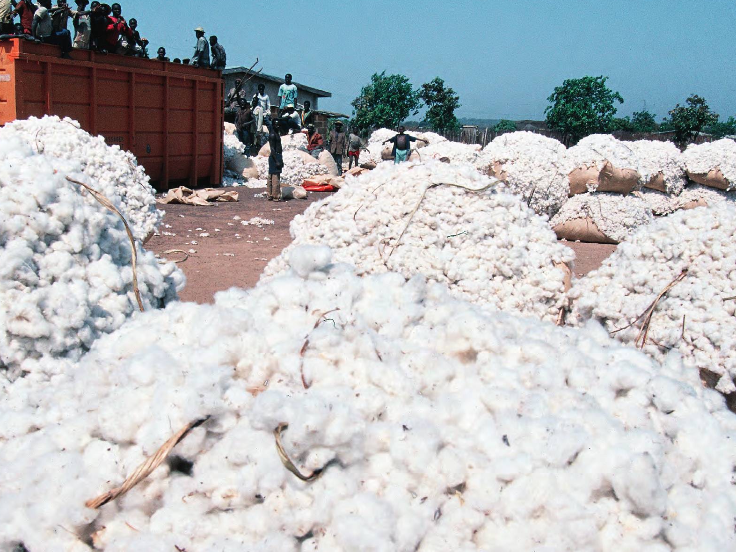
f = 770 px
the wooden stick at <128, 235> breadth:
2 cm
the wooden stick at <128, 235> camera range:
374 cm
